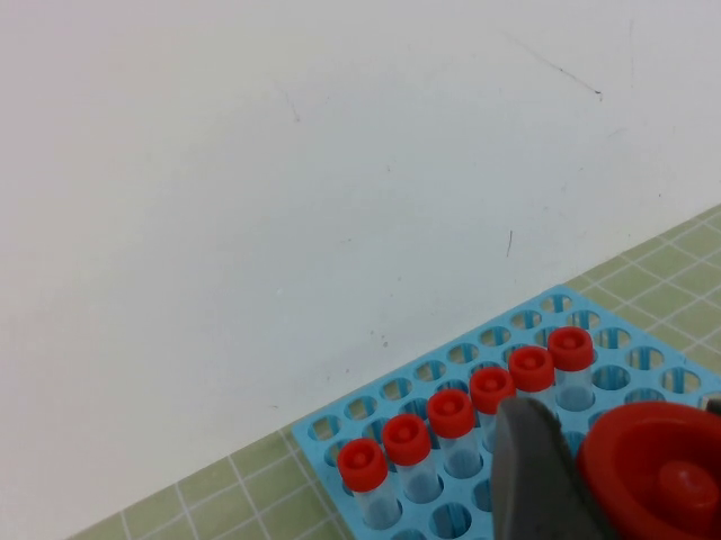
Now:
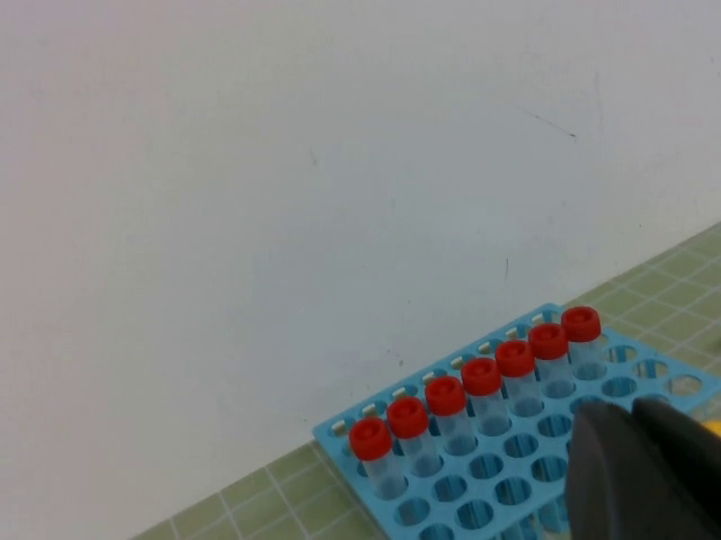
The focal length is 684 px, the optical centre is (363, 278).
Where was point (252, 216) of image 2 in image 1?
[222, 183]
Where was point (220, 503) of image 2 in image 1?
[178, 500]
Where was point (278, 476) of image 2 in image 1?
[243, 470]
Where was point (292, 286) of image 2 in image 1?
[268, 265]
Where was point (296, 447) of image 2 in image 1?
[266, 439]
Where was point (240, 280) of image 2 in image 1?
[205, 259]
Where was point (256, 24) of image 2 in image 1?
out of view
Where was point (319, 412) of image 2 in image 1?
[293, 402]
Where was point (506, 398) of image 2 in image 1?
hidden
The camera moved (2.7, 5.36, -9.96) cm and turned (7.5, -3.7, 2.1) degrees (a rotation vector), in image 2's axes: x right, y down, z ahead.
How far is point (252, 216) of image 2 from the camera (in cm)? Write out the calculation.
In image 1: (222, 183)
Lens distortion: small
Without the rotation = (222, 183) rotated by (-7.5, 3.7, -2.1) degrees = (267, 278)
Parallax in y = 278 - 216 = 62 px
Pixels from centre = 278 - 278 = 0 px
Depth = (focal length * move down - pixels from centre * move ahead) / parallax = (684 * 5.36 - 0 * (-9.96)) / 62 = (3666.24 - 0) / 62 = 3666.24 / 62 = 59.1 cm
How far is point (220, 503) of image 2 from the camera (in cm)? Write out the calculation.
In image 1: (178, 500)
Lens distortion: small
Without the rotation = (178, 500) rotated by (-7.5, 3.7, -2.1) degrees = (226, 606)
Parallax in y = 606 - 503 = 103 px
Pixels from centre = 606 - 278 = 328 px
Depth = (focal length * move down - pixels from centre * move ahead) / parallax = (684 * 5.36 - 328 * (-9.96)) / 103 = (3666.24 - (-3266.88)) / 103 = 6933.12 / 103 = 67.3 cm
